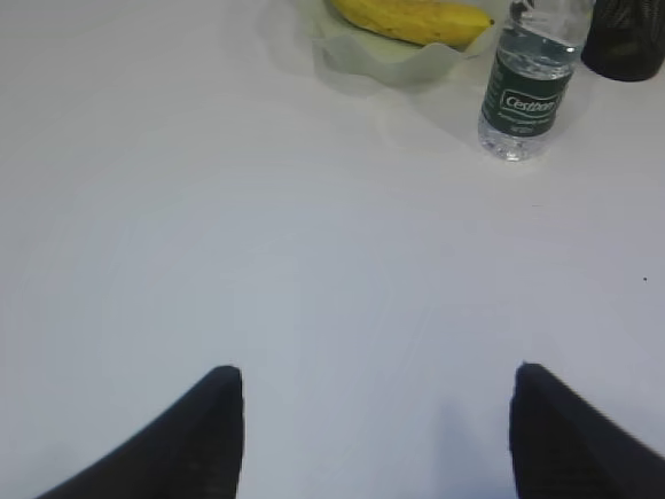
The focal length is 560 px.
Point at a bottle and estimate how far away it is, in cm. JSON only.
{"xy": [544, 33], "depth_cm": 38.4}
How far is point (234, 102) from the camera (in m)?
0.506
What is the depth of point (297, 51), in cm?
55.4
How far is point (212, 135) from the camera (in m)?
0.479
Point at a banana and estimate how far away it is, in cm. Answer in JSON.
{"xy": [419, 22], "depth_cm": 53.5}
